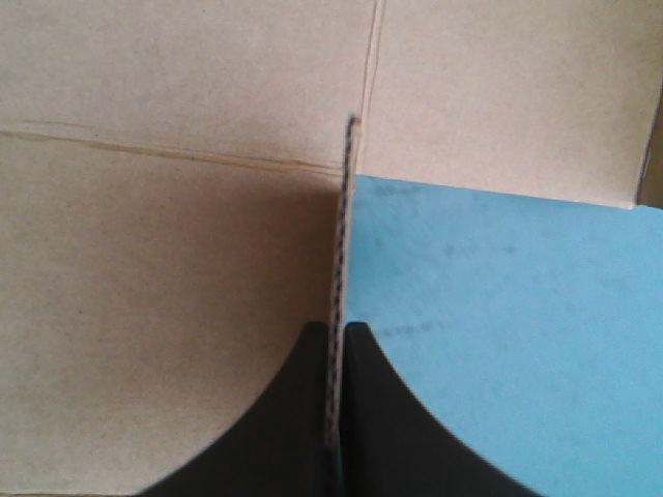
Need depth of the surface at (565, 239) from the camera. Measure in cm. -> 18.0 centimeters
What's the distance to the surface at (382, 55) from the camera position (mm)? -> 157 millimeters
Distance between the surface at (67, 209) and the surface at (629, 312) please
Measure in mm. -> 194 millimeters
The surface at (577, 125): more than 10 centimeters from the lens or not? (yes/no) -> Yes
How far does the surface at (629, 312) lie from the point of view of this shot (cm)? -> 19.0 centimeters
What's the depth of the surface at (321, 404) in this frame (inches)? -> 3.4 inches
